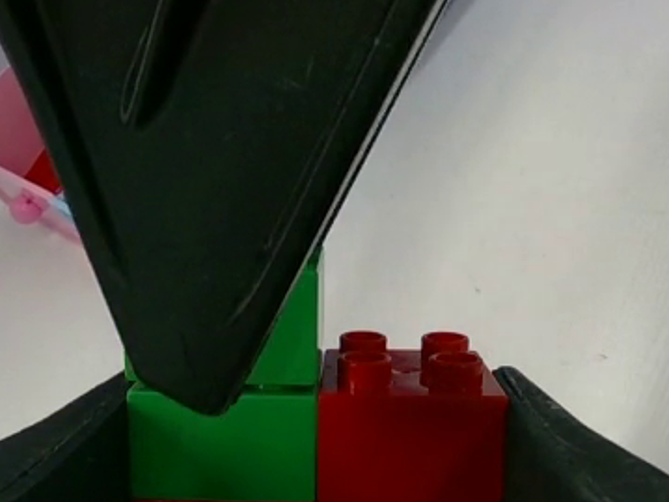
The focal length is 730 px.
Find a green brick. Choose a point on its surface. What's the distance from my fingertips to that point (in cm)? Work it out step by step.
Where the fingertips would meet: at (314, 385), depth ≈ 14.9 cm
Green brick: at (250, 454), depth ≈ 11.9 cm
Ahead = object depth - fingertip depth = 11.9 - 14.9 = -3.0 cm
Right of the fingertips ≈ -0.9 cm
Down from the fingertips ≈ 0.8 cm
Distance = √(ahead² + right² + down²) = √((-3.0)² + (-0.9)² + 0.8²) = 3.2 cm
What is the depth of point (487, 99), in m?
0.42
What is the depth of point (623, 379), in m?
0.31
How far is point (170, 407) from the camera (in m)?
0.12
